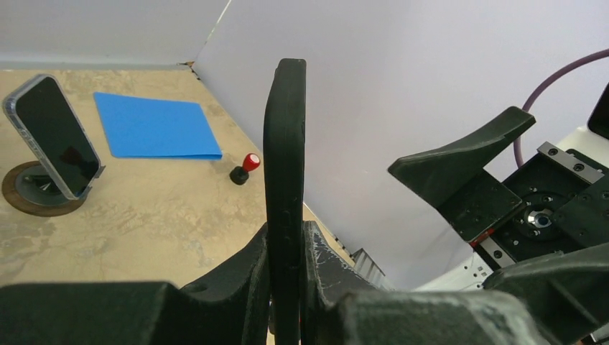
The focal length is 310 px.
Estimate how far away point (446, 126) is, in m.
0.683
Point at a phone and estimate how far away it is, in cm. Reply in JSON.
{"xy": [57, 133], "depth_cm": 36.3}
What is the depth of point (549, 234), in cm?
20.7
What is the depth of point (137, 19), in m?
0.644
